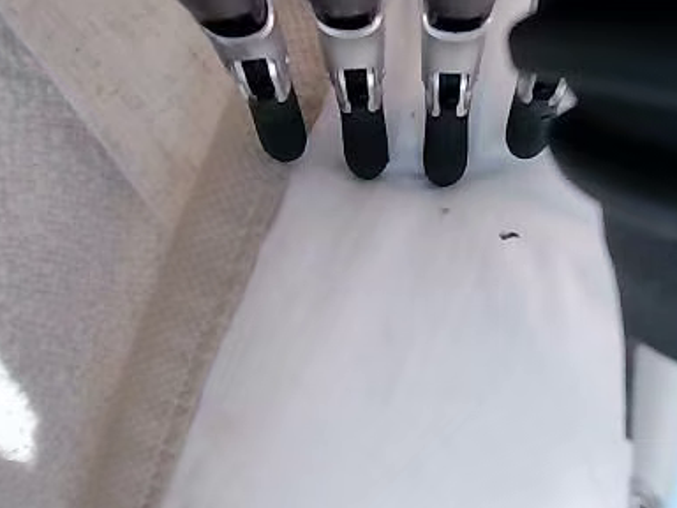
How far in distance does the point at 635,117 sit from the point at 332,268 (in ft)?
0.392

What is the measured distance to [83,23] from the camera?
0.180 meters

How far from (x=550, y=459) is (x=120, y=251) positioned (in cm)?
15.4

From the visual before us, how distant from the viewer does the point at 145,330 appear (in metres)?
0.186

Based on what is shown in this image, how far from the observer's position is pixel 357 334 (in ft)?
0.544

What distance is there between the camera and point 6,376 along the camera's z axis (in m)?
0.187

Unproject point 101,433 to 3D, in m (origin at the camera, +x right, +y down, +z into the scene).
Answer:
(-0.078, 0.059, 0.183)

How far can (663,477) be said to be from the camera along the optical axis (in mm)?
92

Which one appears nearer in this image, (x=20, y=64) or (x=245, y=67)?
(x=245, y=67)

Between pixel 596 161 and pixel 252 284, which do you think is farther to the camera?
pixel 252 284

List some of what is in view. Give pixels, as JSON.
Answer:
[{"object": "beige woven hem", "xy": [173, 355]}]

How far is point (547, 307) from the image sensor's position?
16.1 cm

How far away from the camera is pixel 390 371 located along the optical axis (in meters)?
0.162

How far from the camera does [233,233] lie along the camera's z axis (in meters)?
0.178

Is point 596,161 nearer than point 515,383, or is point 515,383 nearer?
point 596,161

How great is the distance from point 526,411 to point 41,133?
188 mm

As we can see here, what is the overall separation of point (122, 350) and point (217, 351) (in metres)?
0.039

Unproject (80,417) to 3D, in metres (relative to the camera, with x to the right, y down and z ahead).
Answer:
(-0.085, 0.054, 0.185)
